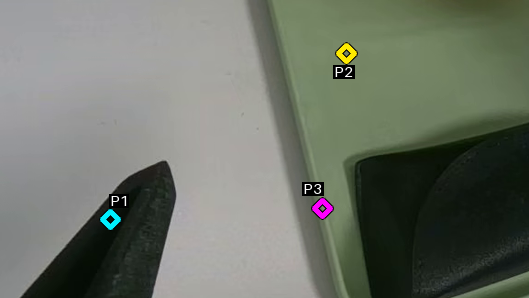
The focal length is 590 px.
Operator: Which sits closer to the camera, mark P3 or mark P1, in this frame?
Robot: mark P1
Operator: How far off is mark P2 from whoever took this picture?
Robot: 28.9 centimetres
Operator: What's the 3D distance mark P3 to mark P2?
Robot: 7.8 centimetres
